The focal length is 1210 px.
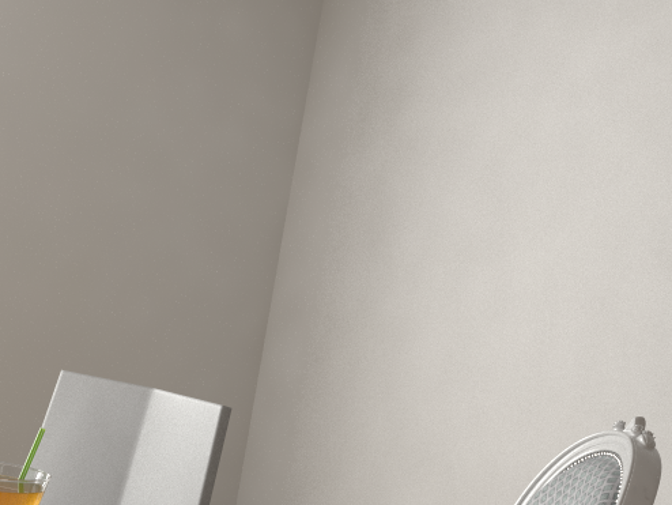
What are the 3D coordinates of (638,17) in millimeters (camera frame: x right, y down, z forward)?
(911, -708, 3642)

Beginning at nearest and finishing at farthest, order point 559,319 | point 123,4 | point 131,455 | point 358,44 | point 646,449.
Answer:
point 646,449 < point 131,455 < point 559,319 < point 123,4 < point 358,44

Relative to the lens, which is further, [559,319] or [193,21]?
[193,21]

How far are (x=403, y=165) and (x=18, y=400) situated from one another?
5.18 feet

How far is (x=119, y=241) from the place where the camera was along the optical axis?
4.36 meters

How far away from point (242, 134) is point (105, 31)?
679 millimetres

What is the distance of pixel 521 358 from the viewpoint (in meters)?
3.75

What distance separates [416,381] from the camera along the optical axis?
408cm

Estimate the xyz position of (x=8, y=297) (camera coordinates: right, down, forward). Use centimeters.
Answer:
(-111, 15, 410)

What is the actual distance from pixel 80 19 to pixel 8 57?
12.0 inches

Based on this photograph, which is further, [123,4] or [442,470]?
[123,4]

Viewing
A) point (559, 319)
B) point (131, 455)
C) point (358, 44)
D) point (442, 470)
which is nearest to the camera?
point (131, 455)

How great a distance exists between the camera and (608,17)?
373cm

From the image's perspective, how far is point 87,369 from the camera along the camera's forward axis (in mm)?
4300

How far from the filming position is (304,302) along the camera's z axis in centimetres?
464

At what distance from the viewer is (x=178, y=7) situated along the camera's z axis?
4471 millimetres

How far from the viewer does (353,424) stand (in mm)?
4296

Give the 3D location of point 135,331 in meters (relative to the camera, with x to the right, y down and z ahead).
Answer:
(-0.73, 0.29, 4.41)

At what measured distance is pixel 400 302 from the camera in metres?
4.22

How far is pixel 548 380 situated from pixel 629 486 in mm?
2566

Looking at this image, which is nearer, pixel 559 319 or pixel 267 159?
pixel 559 319

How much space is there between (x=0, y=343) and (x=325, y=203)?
1.33 meters

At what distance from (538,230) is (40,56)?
1784mm
